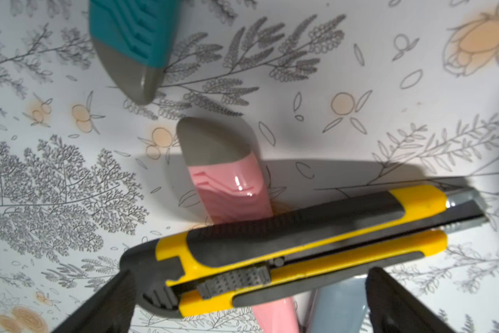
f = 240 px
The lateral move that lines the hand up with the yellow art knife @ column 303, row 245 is 2.2 cm right.
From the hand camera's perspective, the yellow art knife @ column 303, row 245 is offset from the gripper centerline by 1.0 cm up.
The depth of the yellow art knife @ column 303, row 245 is 9.7 cm.
